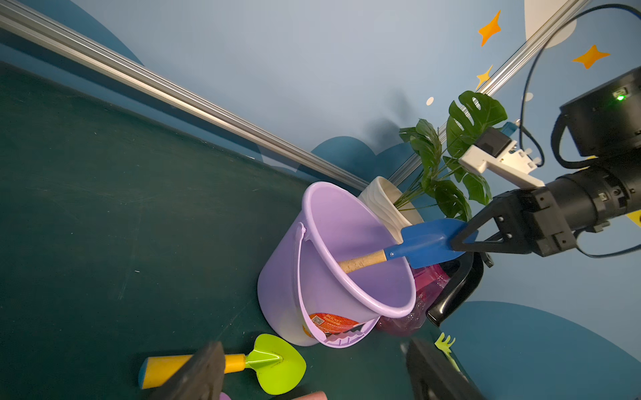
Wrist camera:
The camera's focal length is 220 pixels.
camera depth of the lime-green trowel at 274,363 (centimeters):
28.7
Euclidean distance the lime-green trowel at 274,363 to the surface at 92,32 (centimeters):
54.3
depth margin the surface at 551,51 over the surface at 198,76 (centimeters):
12.8
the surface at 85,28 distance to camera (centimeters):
34.7
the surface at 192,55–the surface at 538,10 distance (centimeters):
80.6
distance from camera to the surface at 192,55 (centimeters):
41.4
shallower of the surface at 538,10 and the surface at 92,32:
surface at 92,32
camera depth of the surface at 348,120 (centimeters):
62.3
